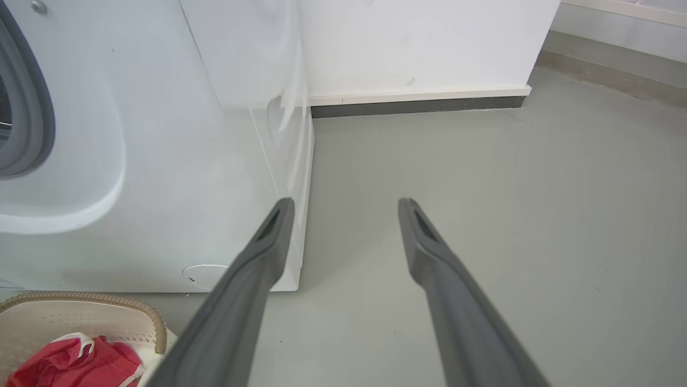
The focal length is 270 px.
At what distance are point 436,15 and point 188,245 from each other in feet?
2.48

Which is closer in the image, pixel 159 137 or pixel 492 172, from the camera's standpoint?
pixel 159 137

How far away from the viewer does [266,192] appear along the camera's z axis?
1.012 ft

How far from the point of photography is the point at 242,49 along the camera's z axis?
252 millimetres

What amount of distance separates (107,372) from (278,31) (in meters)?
0.59

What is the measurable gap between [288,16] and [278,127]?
274 mm

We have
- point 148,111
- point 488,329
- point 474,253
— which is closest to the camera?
point 488,329

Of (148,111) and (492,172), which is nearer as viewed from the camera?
(148,111)

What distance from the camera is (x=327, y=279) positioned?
51.5 centimetres

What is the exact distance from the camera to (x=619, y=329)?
1.377 ft

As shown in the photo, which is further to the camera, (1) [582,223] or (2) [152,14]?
(1) [582,223]

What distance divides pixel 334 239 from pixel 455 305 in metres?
0.51

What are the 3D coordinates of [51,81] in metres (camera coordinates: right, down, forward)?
(-0.232, -0.087, 0.201)

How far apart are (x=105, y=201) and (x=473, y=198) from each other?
2.209 ft

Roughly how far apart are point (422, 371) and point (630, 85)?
1.23m

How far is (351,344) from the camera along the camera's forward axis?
1.428 feet

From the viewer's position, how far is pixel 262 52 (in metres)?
0.32

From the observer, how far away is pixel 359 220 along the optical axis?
60.5 cm

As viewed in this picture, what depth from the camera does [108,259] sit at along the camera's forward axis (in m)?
0.37

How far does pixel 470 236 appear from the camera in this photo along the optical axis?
55.9 cm

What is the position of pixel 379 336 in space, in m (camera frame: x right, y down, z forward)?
(0.065, 0.245, 0.441)

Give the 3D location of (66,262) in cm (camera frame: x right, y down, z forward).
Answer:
(-41.5, 10.8, 38.2)

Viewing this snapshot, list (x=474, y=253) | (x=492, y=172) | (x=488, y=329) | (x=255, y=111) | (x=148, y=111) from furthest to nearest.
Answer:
(x=492, y=172) > (x=474, y=253) > (x=255, y=111) > (x=148, y=111) > (x=488, y=329)
